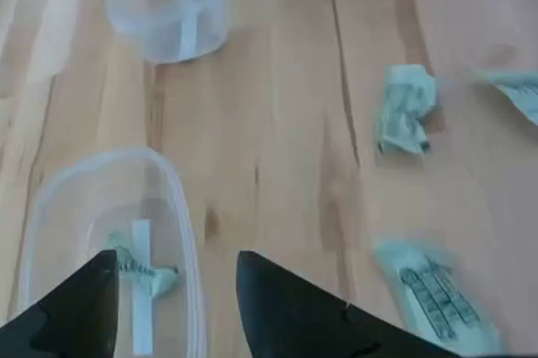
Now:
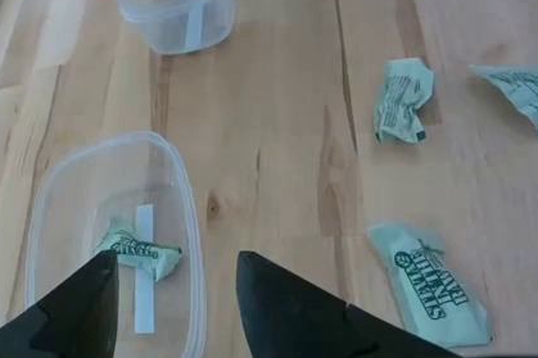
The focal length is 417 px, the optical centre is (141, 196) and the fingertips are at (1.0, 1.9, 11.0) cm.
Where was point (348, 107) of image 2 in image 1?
[349, 116]
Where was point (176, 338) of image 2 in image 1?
out of view
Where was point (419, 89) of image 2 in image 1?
[421, 96]
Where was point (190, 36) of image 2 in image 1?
[185, 45]
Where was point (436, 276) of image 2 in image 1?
[444, 293]
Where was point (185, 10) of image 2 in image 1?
[178, 18]
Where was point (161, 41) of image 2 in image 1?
[154, 50]
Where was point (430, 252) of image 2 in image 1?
[438, 268]
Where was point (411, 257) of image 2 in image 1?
[417, 274]
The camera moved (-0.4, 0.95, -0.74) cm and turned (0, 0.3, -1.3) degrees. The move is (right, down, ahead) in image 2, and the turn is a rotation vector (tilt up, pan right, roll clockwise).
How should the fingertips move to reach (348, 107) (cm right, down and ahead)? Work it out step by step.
Match in image 1: (349, 116)
Lens distortion: small
Without the rotation = (349, 116) rotated by (0, -0.3, 1.3) degrees = (348, 121)
Parallax in y = 121 - 107 = 14 px
Pixels from centre = 121 - 196 = -75 px
Depth = (focal length * move down - pixels from centre * move ahead) / parallax = (417 * 0.95 - (-75) * (-0.74)) / 14 = (396.15 - 55.5) / 14 = 340.65 / 14 = 24.3 cm
Right of the camera: about 12.2 cm
Down from the camera: about -5.3 cm
From the fingertips = (right, down, depth) - fingertips = (12.2, -5.3, 24.3) - (1.0, 1.9, 11.0) = (11.2, -7.2, 13.3) cm
If I closed now, would that point be between the fingertips? no
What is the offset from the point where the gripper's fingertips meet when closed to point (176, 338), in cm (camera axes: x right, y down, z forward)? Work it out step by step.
Match in image 1: out of view, so can't triangulate
Depth: about 23.3 cm
Right of the camera = (x - centre x) * depth / focal length = (176 - 141) * 23.3 / 417 = 2.0 cm
Down from the camera = (y - centre y) * depth / focal length = (338 - 196) * 23.3 / 417 = 7.9 cm
From the fingertips = (right, down, depth) - fingertips = (2.0, 7.9, 23.3) - (1.0, 1.9, 11.0) = (1.0, 6.0, 12.3) cm
If I closed now, would that point be between the fingertips? no
